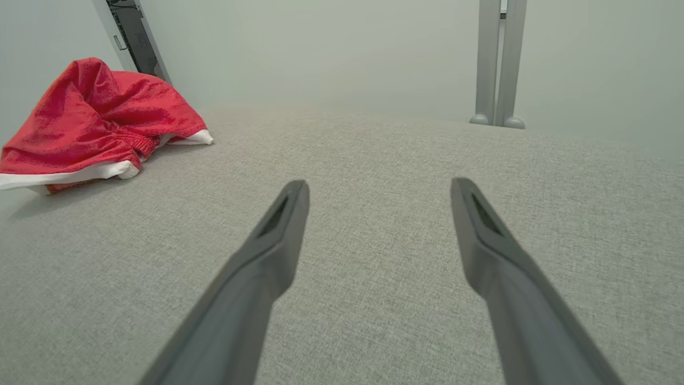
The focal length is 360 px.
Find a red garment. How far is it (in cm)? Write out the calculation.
Location: (110, 113)
Edge pixels: (89, 58), (99, 178)
Span in the image = √((99 - 89)² + (178 - 58)²) = 120 px
Actual span ≈ 13.7 cm
Distance from the camera = focal length · actual span / span in the image = 360 · 13.7 / 120 = 41.1 cm
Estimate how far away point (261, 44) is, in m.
0.90
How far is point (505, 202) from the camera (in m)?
0.28
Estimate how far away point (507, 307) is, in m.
0.07
